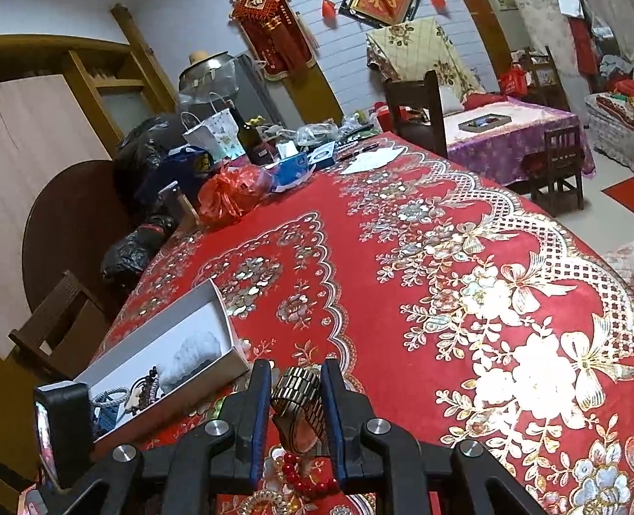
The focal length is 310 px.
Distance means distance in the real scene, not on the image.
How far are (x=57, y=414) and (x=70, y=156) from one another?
1795mm

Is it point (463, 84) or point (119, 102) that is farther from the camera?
point (463, 84)

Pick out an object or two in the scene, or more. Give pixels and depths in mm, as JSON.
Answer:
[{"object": "gold watch", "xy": [296, 405], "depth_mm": 114}]

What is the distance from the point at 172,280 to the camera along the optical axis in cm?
65.7

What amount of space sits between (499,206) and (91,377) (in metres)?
0.71

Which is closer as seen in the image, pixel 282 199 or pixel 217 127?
pixel 282 199

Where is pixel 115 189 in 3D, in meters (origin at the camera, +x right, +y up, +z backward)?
(-1.094, 0.408, -1.391)

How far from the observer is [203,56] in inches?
71.35

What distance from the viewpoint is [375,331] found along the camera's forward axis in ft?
0.91

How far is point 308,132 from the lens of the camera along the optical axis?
108.0cm

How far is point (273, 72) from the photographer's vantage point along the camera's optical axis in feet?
7.87

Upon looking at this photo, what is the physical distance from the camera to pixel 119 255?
0.94 m

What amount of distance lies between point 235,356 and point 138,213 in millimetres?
1479

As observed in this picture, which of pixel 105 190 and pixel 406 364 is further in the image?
pixel 105 190

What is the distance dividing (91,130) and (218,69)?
3.059 feet

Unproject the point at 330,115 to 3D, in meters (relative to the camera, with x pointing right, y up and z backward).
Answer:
(0.151, 1.337, -2.653)

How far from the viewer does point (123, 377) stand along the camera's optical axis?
1.287ft

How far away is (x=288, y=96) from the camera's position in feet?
8.39
